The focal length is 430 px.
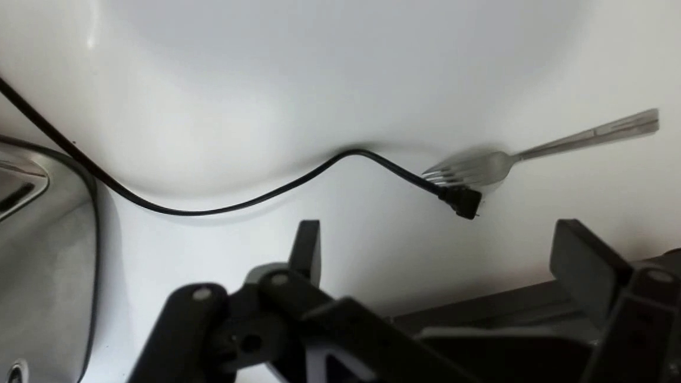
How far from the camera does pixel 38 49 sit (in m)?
0.33

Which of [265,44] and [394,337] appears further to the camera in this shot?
[265,44]

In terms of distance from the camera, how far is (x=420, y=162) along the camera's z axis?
0.37 metres

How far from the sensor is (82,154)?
14.13 inches

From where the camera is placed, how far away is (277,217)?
1.273 feet

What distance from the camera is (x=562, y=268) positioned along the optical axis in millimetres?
151

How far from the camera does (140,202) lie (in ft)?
1.24

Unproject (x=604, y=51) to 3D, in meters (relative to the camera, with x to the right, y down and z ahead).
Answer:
(0.207, -0.110, 0.331)

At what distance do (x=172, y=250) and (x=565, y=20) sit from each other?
1.246 ft

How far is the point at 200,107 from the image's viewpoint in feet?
1.13

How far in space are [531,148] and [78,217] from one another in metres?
0.37

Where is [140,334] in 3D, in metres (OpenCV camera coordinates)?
(-0.198, 0.143, 0.439)

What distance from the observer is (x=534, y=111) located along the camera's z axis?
0.35 metres

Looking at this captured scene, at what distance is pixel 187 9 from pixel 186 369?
295 millimetres

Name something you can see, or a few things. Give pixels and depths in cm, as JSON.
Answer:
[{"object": "fork", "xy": [486, 169], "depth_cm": 36.8}, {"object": "microwave", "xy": [496, 304], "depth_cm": 39.8}]

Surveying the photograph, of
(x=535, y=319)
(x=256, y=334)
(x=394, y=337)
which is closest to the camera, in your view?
(x=394, y=337)

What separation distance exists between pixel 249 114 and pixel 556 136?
257mm

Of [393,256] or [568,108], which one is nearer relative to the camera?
[568,108]
